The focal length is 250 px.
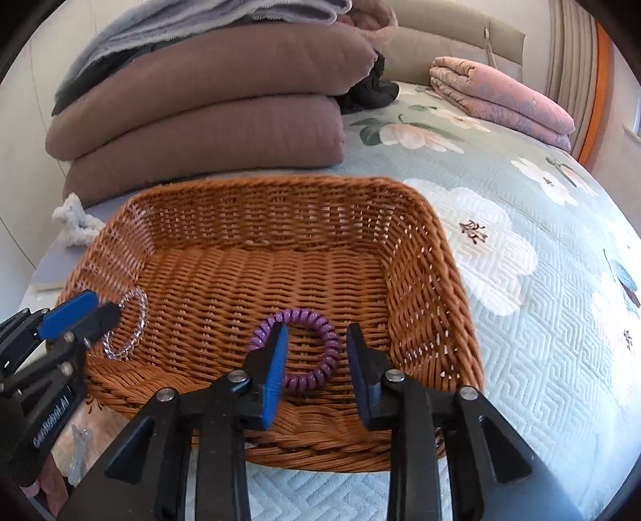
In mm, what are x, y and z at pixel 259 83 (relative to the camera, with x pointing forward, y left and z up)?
(247, 77, 236)

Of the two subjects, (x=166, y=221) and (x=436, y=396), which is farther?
(x=166, y=221)

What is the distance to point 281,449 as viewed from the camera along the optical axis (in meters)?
0.073

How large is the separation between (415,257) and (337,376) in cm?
9.0

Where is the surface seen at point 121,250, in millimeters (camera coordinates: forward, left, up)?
(183, 193, 15)

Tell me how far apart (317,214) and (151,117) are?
1.012 feet

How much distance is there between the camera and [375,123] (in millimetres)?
474

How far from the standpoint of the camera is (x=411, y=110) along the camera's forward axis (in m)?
0.578

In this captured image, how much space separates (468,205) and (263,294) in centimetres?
26.7

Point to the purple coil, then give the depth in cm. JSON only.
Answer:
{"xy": [316, 349], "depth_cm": 14.8}

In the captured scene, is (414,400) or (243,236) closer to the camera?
(414,400)

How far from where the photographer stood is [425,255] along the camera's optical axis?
0.142 metres

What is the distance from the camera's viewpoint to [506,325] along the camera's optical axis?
160 millimetres

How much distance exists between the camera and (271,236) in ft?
0.684

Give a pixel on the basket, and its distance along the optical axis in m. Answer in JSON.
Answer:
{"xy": [424, 256], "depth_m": 0.142}

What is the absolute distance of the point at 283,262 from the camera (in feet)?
0.652

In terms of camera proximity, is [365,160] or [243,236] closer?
[243,236]

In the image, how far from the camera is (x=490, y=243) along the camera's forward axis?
0.730ft

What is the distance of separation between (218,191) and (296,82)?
0.193 meters
